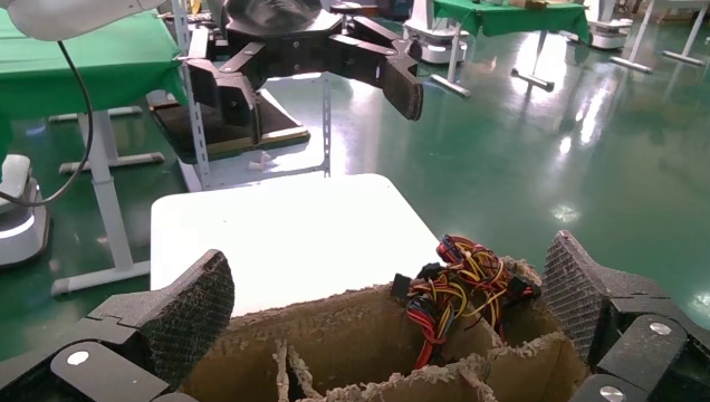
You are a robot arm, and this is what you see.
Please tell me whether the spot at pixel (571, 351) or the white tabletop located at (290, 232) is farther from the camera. white tabletop located at (290, 232)
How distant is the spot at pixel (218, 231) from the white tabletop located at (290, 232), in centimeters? 15.6
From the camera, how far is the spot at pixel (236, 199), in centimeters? 115.1
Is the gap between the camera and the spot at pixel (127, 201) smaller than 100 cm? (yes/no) no
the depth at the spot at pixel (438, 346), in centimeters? 49.5
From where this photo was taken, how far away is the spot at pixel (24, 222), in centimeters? 180.6
